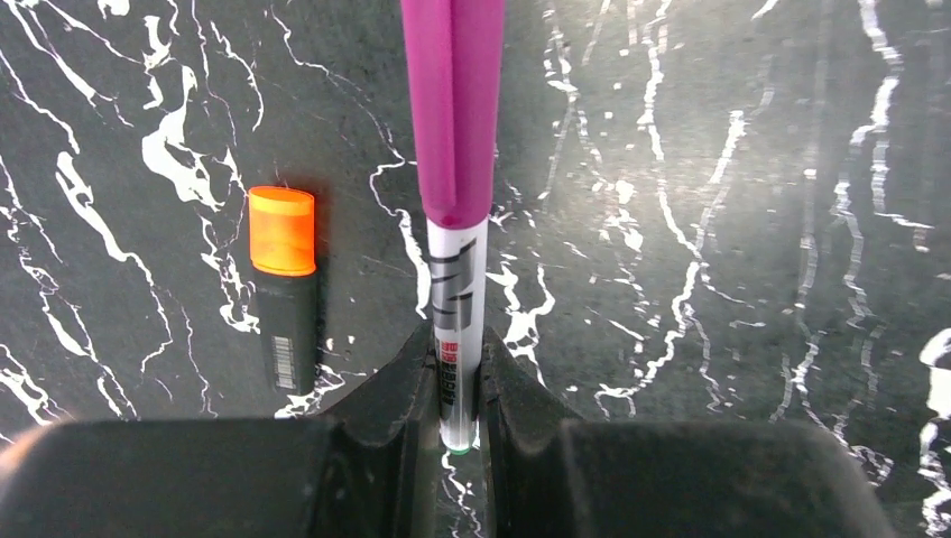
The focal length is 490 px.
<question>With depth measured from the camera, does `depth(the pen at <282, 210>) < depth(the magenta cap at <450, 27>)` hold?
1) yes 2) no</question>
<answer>2</answer>
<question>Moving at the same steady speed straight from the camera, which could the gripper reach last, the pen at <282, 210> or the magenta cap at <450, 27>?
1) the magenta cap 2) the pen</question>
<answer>2</answer>
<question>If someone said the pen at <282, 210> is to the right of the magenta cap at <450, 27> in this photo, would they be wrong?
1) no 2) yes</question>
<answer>2</answer>
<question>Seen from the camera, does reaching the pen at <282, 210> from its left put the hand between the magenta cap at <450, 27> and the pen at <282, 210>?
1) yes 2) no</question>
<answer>2</answer>
